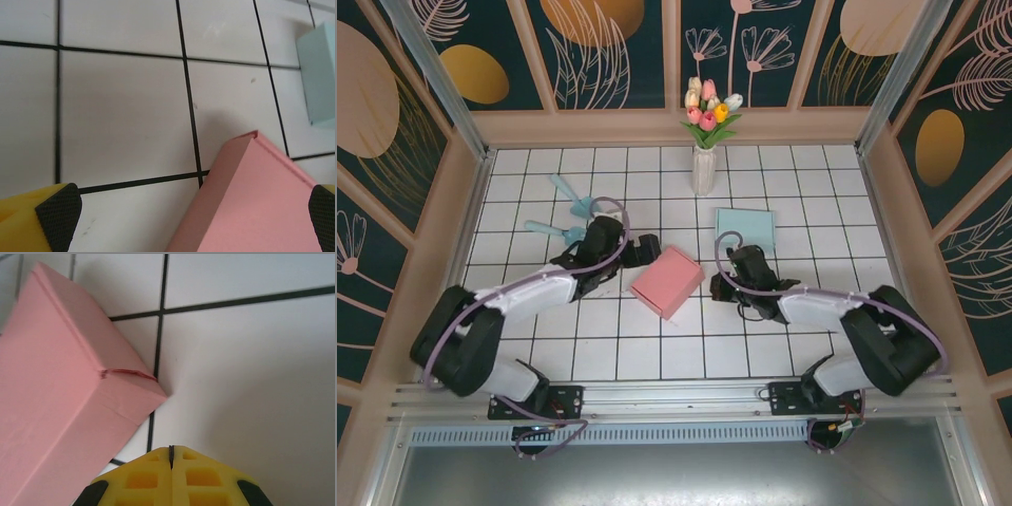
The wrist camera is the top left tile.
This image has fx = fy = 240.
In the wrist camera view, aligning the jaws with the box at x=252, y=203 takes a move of 39 millimeters right and 56 millimeters down.
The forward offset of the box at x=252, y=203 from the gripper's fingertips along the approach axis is 46 millimeters.
